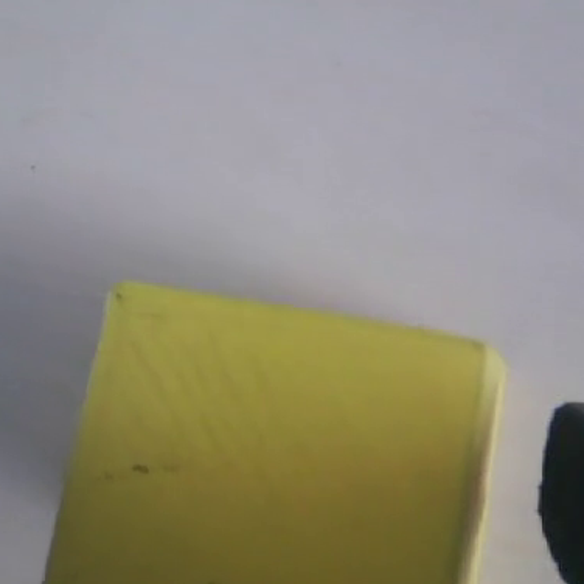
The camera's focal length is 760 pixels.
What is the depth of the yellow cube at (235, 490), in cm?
11.0
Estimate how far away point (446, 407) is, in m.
0.10
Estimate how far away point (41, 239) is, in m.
0.20
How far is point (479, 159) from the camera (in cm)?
16.9
